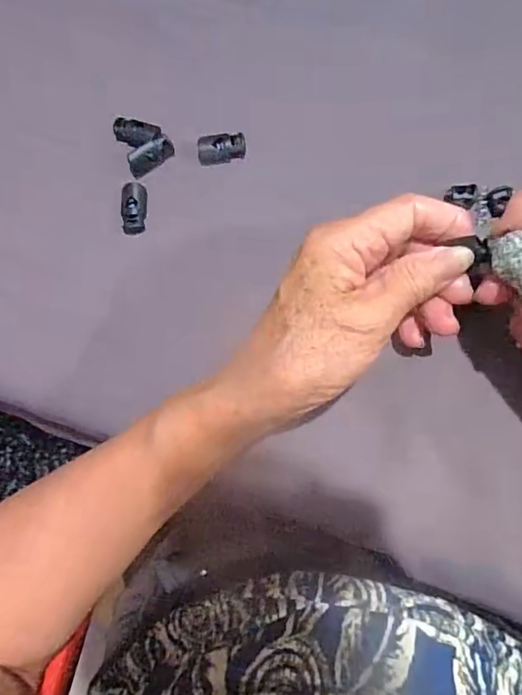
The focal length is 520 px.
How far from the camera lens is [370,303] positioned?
0.224 metres

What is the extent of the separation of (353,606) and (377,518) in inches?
2.11

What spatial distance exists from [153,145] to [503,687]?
1.151 feet

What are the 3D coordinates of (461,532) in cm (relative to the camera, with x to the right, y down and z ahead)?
(10.4, 9.6, 27.1)

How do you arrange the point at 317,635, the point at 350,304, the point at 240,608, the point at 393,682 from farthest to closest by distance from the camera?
the point at 240,608 → the point at 317,635 → the point at 393,682 → the point at 350,304

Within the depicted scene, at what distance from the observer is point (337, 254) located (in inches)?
9.04

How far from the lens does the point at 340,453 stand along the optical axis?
0.939 ft

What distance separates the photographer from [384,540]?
274 mm

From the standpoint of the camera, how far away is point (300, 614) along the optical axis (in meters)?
0.288

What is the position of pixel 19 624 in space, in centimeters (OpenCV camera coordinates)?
(-12.1, 13.9, 25.6)

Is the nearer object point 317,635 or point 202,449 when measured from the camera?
point 202,449

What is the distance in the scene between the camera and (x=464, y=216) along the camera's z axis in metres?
0.241

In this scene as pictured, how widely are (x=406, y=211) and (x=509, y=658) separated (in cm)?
24.4

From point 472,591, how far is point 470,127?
60.2 cm

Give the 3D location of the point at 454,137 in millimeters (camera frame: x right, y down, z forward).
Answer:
(249, -270, 684)

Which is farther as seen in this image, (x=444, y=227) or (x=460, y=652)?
(x=460, y=652)

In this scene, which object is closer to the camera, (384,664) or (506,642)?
(384,664)

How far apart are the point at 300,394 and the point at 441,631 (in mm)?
160

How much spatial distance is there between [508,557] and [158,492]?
0.181m

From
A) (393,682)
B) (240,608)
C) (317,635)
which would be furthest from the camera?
(240,608)

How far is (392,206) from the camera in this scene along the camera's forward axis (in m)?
0.236

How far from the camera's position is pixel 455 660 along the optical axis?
0.267m

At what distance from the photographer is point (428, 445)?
0.280 metres
